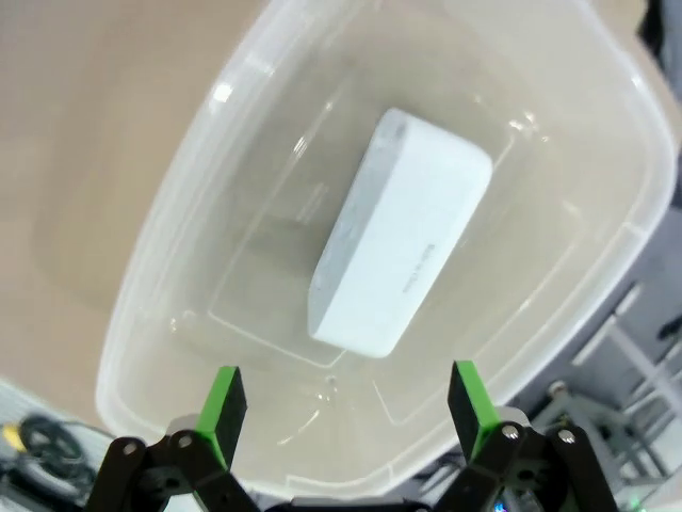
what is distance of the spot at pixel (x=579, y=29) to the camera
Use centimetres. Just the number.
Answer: 12.5
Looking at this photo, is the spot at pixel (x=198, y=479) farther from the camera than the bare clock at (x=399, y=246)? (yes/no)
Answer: No
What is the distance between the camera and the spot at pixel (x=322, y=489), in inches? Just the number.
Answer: 10.0
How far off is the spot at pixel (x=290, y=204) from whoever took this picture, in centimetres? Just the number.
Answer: 24.8
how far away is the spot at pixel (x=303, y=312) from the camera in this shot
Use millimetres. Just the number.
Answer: 288
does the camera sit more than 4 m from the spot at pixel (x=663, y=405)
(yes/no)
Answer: No
